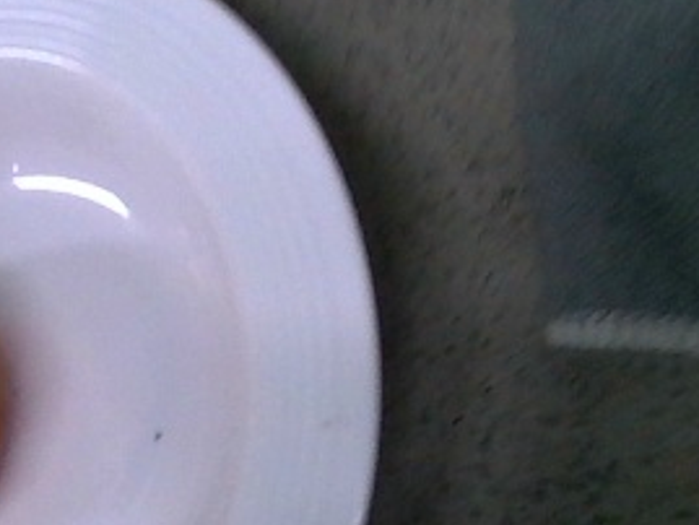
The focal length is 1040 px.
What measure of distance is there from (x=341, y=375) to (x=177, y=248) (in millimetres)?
62

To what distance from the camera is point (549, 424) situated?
21.0 cm

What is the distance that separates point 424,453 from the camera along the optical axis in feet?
0.716

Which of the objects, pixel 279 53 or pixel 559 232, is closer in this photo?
pixel 559 232

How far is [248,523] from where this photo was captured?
0.199 metres

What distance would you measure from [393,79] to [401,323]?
55 mm

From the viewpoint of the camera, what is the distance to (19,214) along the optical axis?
0.865ft

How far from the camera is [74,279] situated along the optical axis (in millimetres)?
253

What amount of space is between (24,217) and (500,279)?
125 millimetres

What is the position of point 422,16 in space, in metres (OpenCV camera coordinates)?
(0.016, -0.055, 0.234)

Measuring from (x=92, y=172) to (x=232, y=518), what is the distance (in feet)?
0.318

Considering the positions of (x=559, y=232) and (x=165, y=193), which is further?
(x=165, y=193)

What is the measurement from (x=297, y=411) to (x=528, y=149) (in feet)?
0.236

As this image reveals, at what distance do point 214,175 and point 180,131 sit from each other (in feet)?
0.045

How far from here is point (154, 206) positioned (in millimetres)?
240

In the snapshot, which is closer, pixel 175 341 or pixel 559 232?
pixel 559 232

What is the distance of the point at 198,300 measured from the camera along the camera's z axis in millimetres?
236

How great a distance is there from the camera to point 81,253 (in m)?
0.253

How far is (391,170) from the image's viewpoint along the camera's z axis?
0.758ft

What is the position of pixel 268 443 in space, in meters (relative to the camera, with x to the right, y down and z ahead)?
(-0.016, 0.035, 0.201)

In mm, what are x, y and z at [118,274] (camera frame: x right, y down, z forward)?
(-56, 3, 248)
